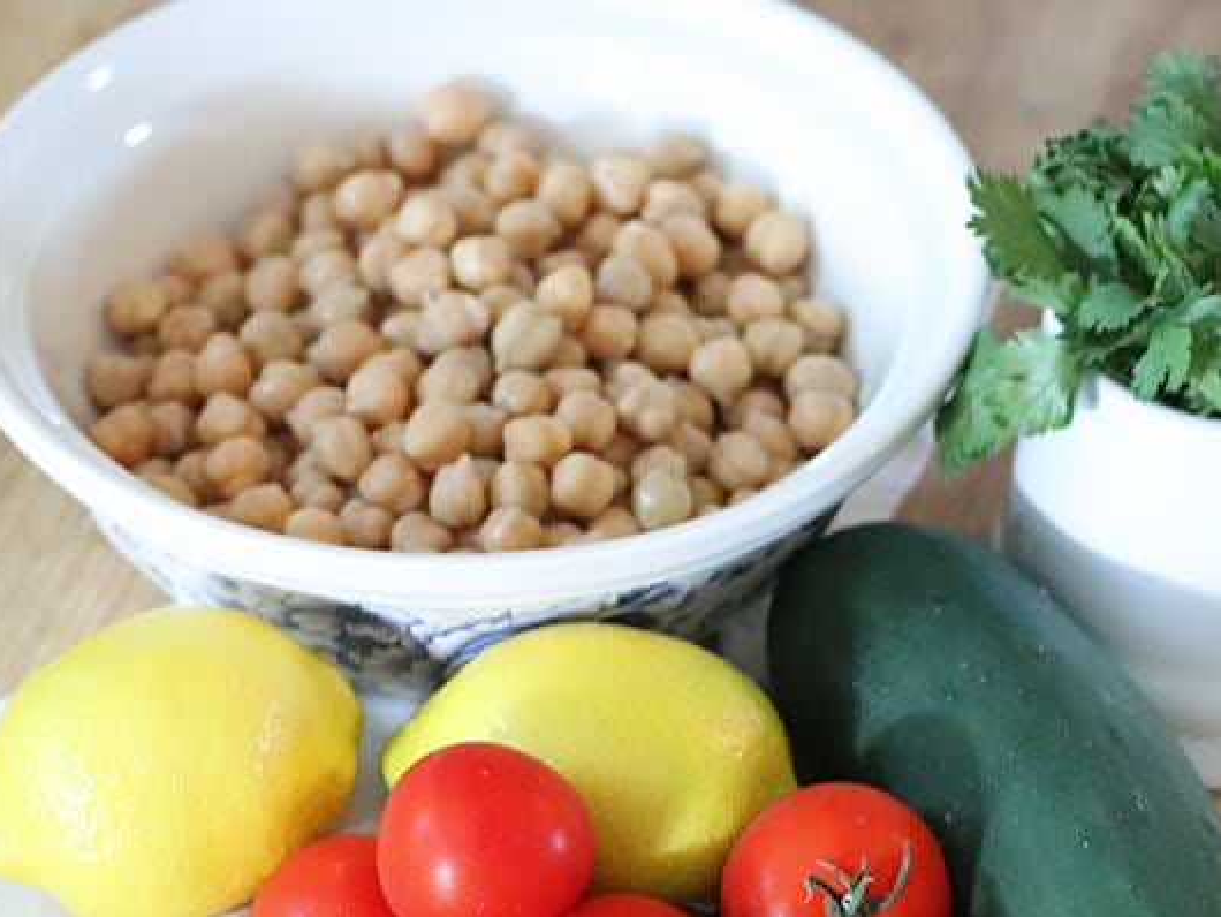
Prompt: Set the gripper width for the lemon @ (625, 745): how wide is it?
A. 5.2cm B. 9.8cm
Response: A

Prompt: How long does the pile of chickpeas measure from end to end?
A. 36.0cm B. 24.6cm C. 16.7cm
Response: C

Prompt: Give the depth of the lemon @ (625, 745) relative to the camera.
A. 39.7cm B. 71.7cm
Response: B

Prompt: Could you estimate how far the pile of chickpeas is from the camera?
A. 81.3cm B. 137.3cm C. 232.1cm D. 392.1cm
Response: A

